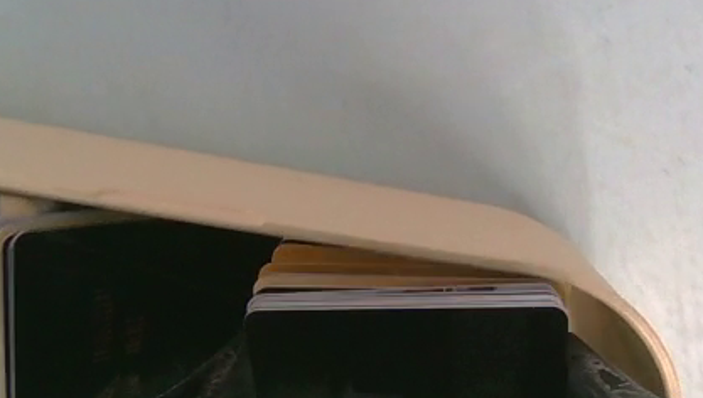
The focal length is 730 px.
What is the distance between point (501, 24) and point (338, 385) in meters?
0.080

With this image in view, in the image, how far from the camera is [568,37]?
0.150 m

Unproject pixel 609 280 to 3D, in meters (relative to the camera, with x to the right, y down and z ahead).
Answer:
(0.061, 0.019, 0.164)

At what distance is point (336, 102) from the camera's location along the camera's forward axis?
154 millimetres

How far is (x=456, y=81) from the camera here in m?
0.152

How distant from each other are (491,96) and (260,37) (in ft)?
0.160

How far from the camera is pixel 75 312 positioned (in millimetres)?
129

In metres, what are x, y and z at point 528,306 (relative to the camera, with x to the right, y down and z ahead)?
(0.029, 0.017, 0.115)

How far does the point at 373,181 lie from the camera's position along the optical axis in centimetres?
15.8

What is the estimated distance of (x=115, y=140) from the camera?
154 millimetres

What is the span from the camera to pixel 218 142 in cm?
15.7

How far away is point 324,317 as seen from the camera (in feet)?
0.387

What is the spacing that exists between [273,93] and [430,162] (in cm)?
3.6

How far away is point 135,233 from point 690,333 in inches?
5.06

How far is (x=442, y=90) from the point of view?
153 millimetres

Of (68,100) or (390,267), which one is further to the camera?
(68,100)

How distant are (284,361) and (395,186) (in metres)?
0.052

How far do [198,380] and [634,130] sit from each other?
104 millimetres

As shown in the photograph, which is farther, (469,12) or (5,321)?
(469,12)

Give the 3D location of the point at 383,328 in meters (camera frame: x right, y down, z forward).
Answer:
(0.005, 0.021, 0.118)

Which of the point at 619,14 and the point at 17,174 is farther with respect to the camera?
the point at 619,14
